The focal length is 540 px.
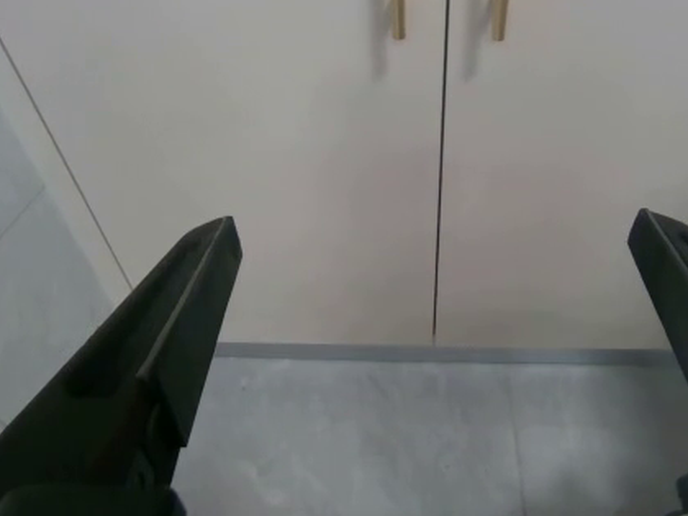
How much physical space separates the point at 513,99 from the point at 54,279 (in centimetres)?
52.5

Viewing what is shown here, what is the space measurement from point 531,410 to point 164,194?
1.901ft

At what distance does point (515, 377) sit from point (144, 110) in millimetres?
626

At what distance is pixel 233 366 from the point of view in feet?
2.84

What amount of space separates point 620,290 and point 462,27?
379mm

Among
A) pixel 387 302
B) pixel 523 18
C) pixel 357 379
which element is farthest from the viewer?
pixel 357 379

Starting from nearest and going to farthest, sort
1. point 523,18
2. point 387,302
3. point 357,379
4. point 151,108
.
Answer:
point 523,18 < point 151,108 < point 387,302 < point 357,379

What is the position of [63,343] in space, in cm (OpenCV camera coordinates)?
(-31.8, 9.7, 63.6)

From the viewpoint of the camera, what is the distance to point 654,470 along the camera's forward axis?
677 millimetres

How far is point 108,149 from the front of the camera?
22.02 inches

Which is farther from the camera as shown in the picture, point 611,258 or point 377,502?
point 377,502

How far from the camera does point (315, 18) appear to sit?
0.44 meters

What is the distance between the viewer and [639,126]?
0.46 m

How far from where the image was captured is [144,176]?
0.58m

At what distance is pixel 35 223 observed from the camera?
591 mm

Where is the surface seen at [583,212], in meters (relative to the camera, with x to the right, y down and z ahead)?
(0.253, -0.048, 0.537)

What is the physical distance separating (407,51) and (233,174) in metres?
0.22

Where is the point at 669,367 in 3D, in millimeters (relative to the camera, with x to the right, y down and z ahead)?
(511, 173, 783)

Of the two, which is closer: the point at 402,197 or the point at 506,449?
the point at 402,197

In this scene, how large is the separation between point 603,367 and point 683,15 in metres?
0.56

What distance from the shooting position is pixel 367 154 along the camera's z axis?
0.52 m

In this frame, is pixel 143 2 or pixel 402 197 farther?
pixel 402 197

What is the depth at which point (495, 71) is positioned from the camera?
445 millimetres
